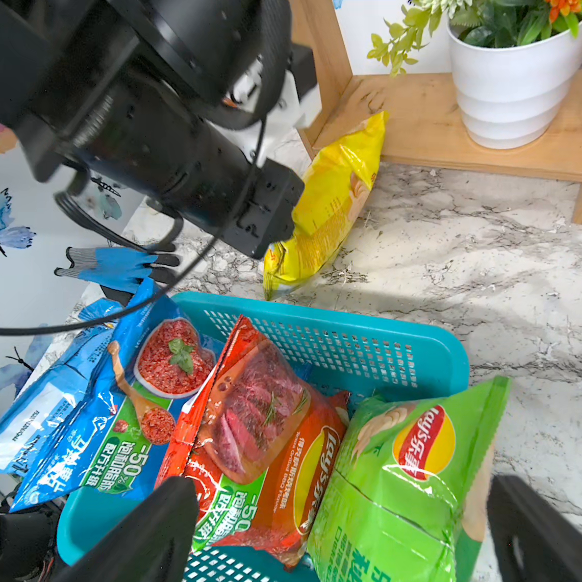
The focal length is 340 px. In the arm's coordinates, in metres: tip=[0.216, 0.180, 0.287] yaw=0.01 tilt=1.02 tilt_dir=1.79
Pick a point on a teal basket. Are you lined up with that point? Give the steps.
Teal basket: at (366, 353)
Where the gripper would land if lowered straight down: (397, 507)
Gap right in the picture ≈ -0.037 m
Gap up in the picture ≈ 0.127 m
Picture right, in the arm's axes = (cos(yaw), sin(yaw)) = (cos(0.01), sin(0.01)) = (1.000, 0.010)
Picture up, in the arm's axes = (-sin(yaw), cos(yaw)) = (-0.010, 1.000)
Move = gap right × picture right + gap up × picture up = -0.037 × (1.000, 0.010) + 0.127 × (-0.010, 1.000) = (-0.038, 0.127) m
Goal = tip + move = (0.216, 0.180) + (-0.038, 0.127) = (0.178, 0.307) m
Length of the move = √((-0.038)² + 0.127²) = 0.133 m
Lined up (within 0.02 m)? 0.133 ≥ 0.02, so no
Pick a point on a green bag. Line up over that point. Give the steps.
Green bag: at (386, 536)
Where the gripper would land if lowered straight down: (397, 507)
Gap right in the picture ≈ -0.006 m
Gap up in the picture ≈ -0.013 m
Picture right, in the arm's axes = (cos(yaw), sin(yaw)) = (cos(0.01), sin(0.01)) = (1.000, 0.010)
Picture up, in the arm's axes = (-sin(yaw), cos(yaw)) = (-0.010, 1.000)
Move = gap right × picture right + gap up × picture up = -0.006 × (1.000, 0.010) + (-0.013) × (-0.010, 1.000) = (-0.006, -0.013) m
Goal = tip + move = (0.216, 0.180) + (-0.006, -0.013) = (0.210, 0.167) m
Length of the move = √((-0.006)² + (-0.013)²) = 0.014 m
Lined up before moving (within 0.02 m)? 0.014 < 0.02, so yes
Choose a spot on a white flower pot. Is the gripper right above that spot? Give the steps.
White flower pot: at (512, 83)
Where the gripper would land if lowered straight down: (397, 507)
Gap right in the picture ≈ 0.129 m
Gap up in the picture ≈ 0.310 m
Picture right, in the arm's axes = (cos(yaw), sin(yaw)) = (cos(0.01), sin(0.01)) = (1.000, 0.010)
Picture up, in the arm's axes = (-sin(yaw), cos(yaw)) = (-0.010, 1.000)
Move = gap right × picture right + gap up × picture up = 0.129 × (1.000, 0.010) + 0.310 × (-0.010, 1.000) = (0.126, 0.311) m
Goal = tip + move = (0.216, 0.180) + (0.126, 0.311) = (0.342, 0.491) m
Length of the move = √(0.126² + 0.311²) = 0.336 m
Lined up (within 0.02 m)? 0.336 ≥ 0.02, so no
